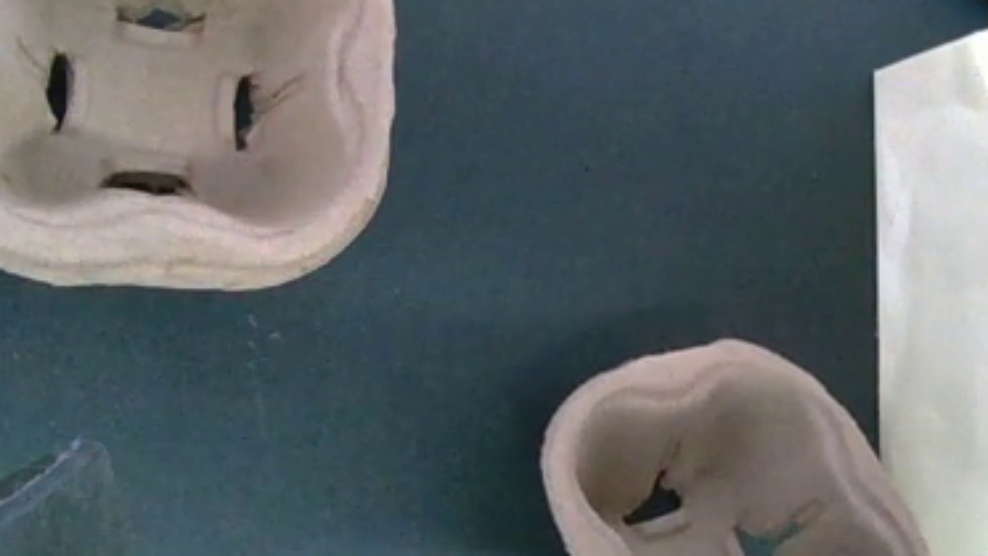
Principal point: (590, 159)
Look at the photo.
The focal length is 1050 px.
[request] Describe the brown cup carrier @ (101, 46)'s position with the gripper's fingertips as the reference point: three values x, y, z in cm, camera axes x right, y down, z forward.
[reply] (-12.7, -6.2, 17.3)
